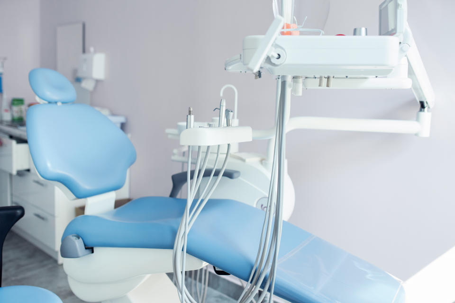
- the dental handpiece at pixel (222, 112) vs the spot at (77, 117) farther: the spot at (77, 117)
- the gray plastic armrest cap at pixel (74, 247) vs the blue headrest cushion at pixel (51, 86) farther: the blue headrest cushion
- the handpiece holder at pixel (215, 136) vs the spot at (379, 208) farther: the spot at (379, 208)
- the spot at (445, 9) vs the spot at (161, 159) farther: the spot at (161, 159)
